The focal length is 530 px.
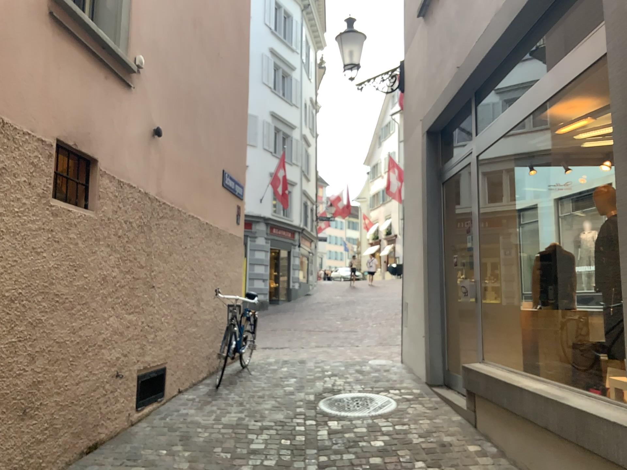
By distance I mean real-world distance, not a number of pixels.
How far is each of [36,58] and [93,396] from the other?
2.16 metres

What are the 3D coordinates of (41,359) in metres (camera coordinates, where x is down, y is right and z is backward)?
(0.71, -1.52, -3.02)

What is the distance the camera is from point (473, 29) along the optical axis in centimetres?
421

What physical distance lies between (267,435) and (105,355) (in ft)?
4.27

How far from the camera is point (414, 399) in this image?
192 inches

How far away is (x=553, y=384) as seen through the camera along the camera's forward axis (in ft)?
10.1

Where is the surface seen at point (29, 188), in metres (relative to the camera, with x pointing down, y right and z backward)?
(-0.26, -1.52, -2.90)

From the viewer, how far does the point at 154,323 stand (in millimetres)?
4570

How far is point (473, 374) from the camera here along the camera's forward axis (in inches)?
156

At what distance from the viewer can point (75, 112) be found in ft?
11.1

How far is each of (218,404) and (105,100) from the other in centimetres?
271

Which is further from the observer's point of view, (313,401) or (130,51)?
(313,401)

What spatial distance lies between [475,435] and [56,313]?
292 centimetres

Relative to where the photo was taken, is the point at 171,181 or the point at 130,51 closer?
the point at 130,51

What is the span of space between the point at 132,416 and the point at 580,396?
314 cm

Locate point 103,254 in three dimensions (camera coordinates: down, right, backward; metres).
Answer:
(0.13, -1.43, -3.69)

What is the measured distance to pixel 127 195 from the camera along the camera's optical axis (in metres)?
4.09

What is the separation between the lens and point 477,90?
14.1 ft

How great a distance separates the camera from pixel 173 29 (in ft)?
16.0

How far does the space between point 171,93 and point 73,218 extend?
201cm
